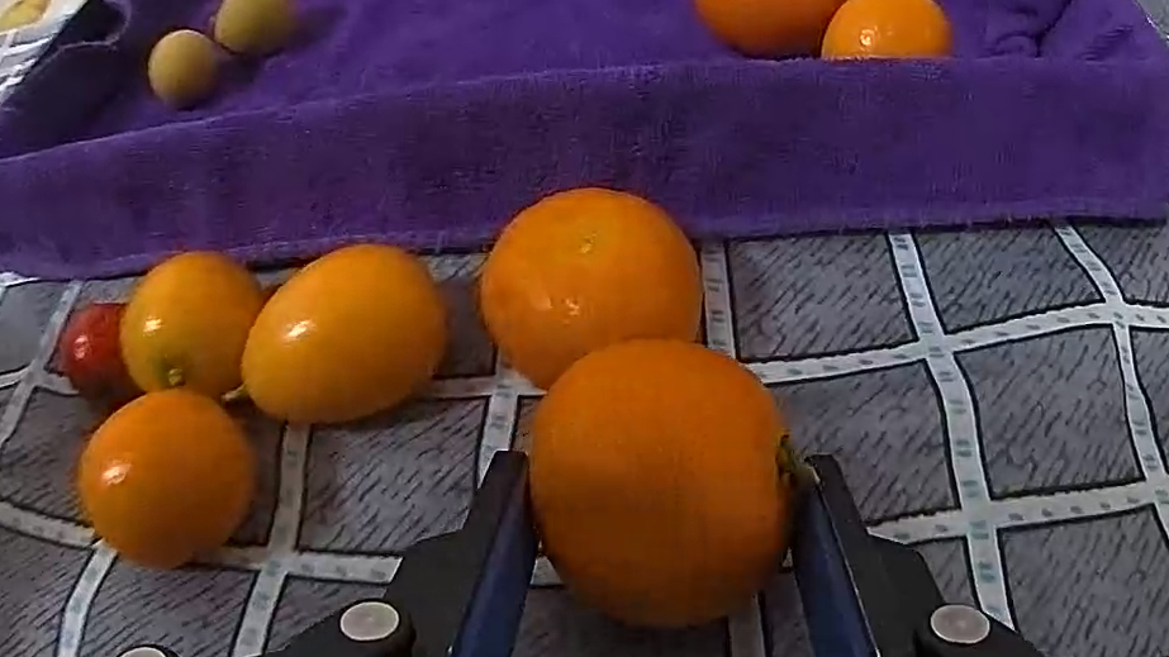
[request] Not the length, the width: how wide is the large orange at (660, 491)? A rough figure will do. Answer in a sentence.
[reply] Edge to edge, the large orange at (660, 491) spans 3 centimetres.
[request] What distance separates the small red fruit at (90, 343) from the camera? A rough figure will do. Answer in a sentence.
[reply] The camera sees the small red fruit at (90, 343) at a depth of 14 centimetres.
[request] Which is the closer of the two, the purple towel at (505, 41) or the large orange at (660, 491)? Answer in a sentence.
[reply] In this photo, of the purple towel at (505, 41) and the large orange at (660, 491), the one closer to the camera is the large orange.
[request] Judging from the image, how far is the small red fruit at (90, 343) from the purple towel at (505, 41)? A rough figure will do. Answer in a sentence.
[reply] The purple towel at (505, 41) lies at a distance from the small red fruit at (90, 343) of about 14 centimetres.
